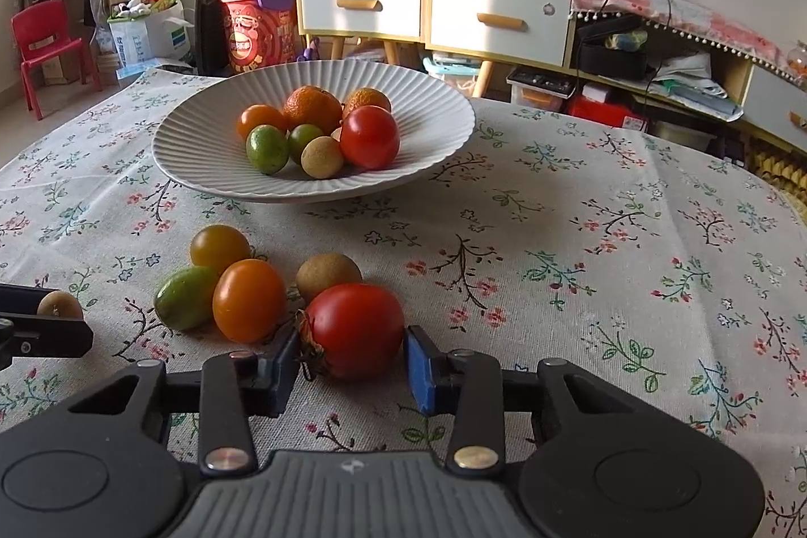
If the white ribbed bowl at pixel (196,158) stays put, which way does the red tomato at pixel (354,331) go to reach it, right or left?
left
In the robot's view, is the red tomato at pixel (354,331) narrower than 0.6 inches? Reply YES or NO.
NO
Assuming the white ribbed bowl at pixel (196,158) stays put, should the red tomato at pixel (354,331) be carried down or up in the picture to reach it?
up
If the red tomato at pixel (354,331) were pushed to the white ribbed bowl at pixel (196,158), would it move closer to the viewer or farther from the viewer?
farther
